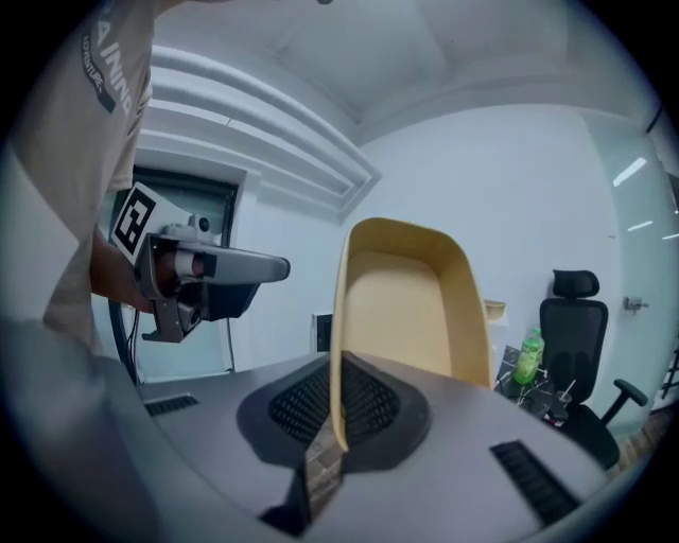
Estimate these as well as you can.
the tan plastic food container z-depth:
14.9 centimetres
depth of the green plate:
can't see any green plate
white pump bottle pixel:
not in view
